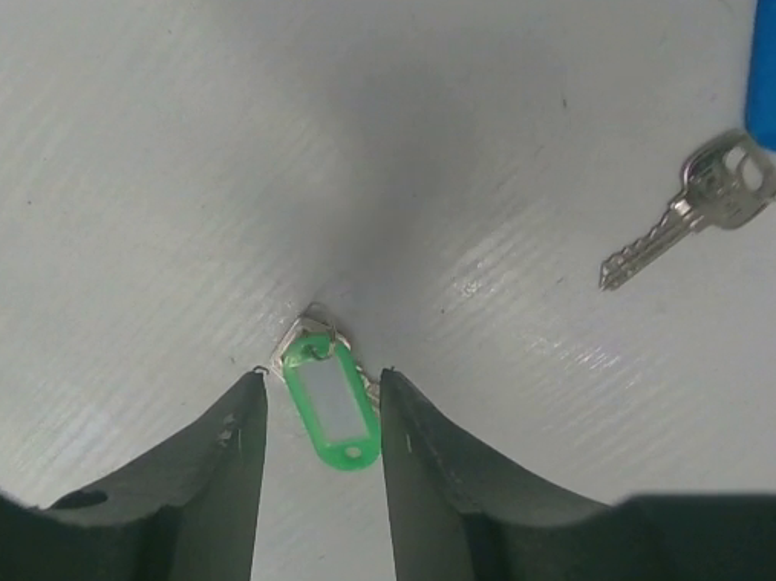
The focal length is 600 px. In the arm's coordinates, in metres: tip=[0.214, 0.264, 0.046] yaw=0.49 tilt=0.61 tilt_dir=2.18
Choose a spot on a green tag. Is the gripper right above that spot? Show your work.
Green tag: at (323, 383)
Where the gripper would land: (333, 342)
Error right in the image ≈ -0.004 m
Error up in the image ≈ -0.014 m
Image right, in the arm's axes = (cos(yaw), sin(yaw)) = (cos(0.49), sin(0.49)) = (0.882, 0.471)
Image up, in the arm's axes = (-sin(yaw), cos(yaw)) = (-0.471, 0.882)
Move = error right × image right + error up × image up = -0.004 × (0.882, 0.471) + (-0.014) × (-0.471, 0.882) = (0.003, -0.014) m
Target = tip + move = (0.214, 0.264) + (0.003, -0.014) = (0.217, 0.250) m
Distance to move = √(0.003² + (-0.014)²) = 0.014 m
Lined up (within 0.02 m)? 0.014 < 0.02, so yes
